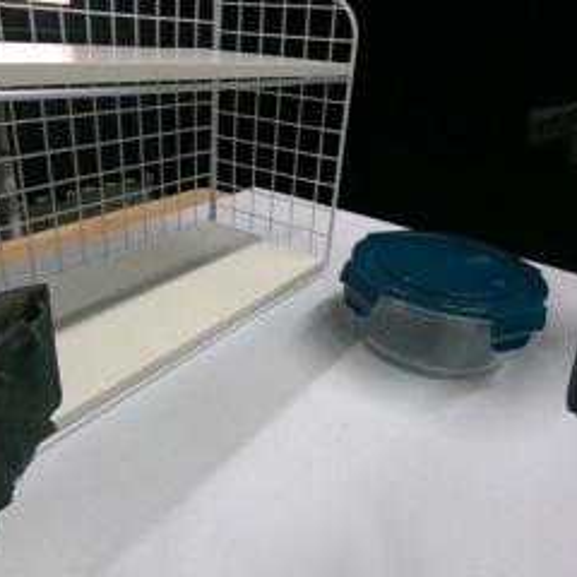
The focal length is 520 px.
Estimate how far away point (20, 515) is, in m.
0.255
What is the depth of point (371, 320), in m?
0.403
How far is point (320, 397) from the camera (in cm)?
35.7
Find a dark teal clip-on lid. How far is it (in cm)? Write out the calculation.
Pixel: (450, 275)
Opposite edges: (349, 261), (545, 311)
Apparent span = sqrt((545 - 349)^2 + (311 - 261)^2) = 202 px
True span: about 14.8 cm
Depth = focal length * true span / apparent span = 520 * 14.8 / 202 = 38.1 cm
